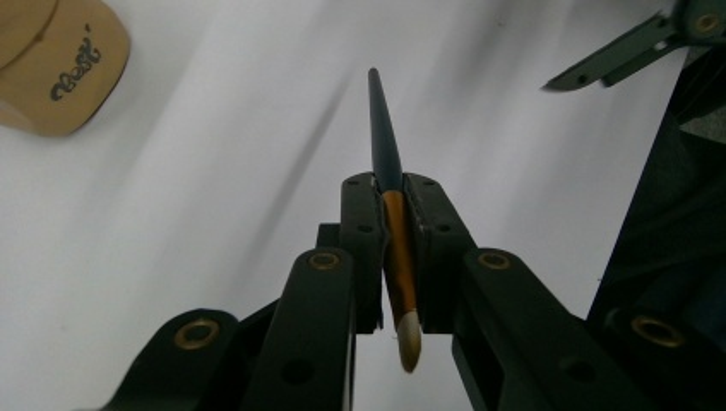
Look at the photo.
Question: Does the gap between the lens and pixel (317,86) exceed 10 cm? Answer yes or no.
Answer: Yes

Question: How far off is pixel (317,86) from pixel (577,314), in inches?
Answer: 8.3 in

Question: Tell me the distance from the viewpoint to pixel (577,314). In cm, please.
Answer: 22.6 cm

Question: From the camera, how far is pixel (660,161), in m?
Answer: 0.292 m

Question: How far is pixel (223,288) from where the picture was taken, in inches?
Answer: 8.2 in

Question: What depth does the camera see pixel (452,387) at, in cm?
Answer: 21.5 cm

